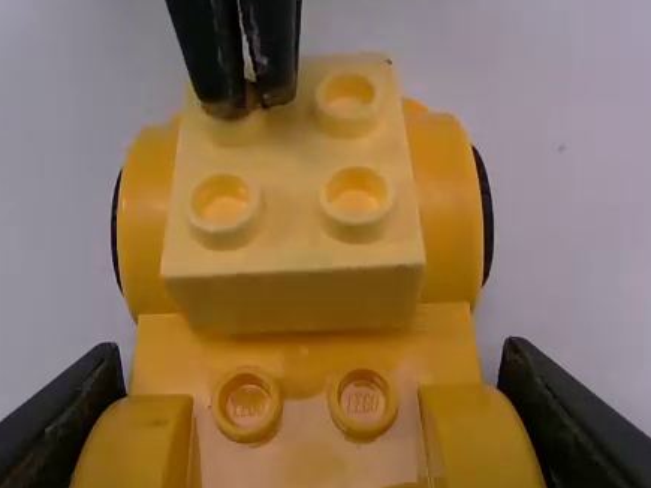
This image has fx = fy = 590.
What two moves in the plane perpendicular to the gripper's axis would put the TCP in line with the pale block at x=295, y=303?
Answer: left: 0.3 cm and up: 2.3 cm
